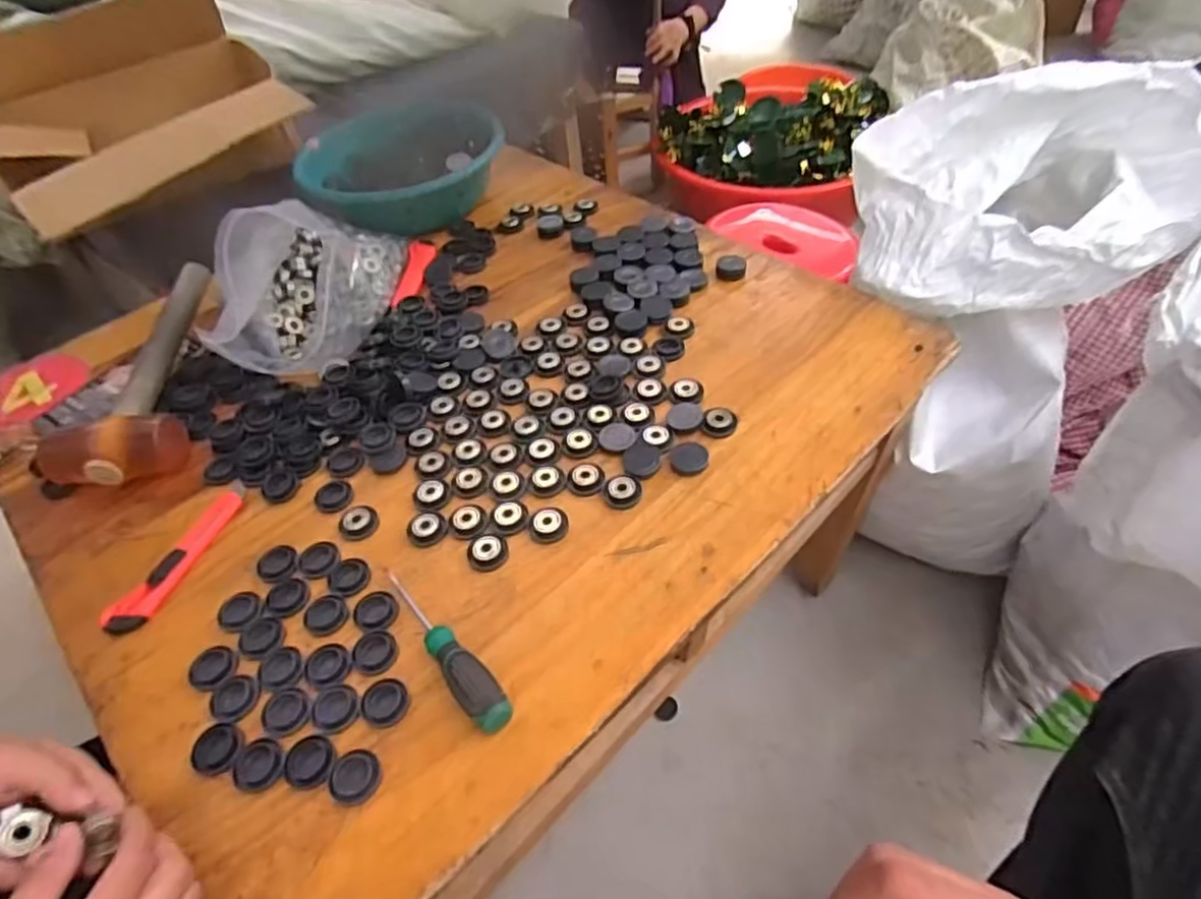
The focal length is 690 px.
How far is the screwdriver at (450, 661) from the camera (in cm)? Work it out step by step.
Edge pixels: (391, 573), (503, 727)
Physical size across the line of sight ≈ 13.5 cm
Size in pixels = √((503 - 391)² + (727 - 573)²) = 190 px
Depth = focal length · physical size / size in pixels = 690 · 13.5 / 190 = 49.0 cm
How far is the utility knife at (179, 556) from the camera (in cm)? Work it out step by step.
Edge pixels: (245, 490), (105, 632)
Physical size across the line of sight ≈ 16.6 cm
Size in pixels = √((245 - 105)² + (632 - 490)²) = 199 px
Depth = focal length · physical size / size in pixels = 690 · 16.6 / 199 = 57.6 cm
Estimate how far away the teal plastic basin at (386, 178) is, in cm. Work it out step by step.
Edge pixels: (292, 169), (490, 169)
Physical size across the line of sight ≈ 26.3 cm
Size in pixels = 490 - 292 = 198 px
Depth = focal length · physical size / size in pixels = 690 · 26.3 / 198 = 91.7 cm
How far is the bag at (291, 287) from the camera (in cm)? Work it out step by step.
Edge pixels: (213, 264), (404, 264)
Physical size across the line of sight ≈ 20.5 cm
Size in pixels = 404 - 213 = 191 px
Depth = focal length · physical size / size in pixels = 690 · 20.5 / 191 = 74.1 cm
